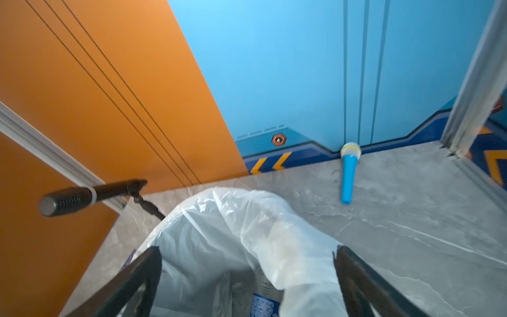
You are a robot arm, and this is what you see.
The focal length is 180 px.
the mic at <67, 200> forward offset from the jaw tips along the approach axis (centimeters): 18.4
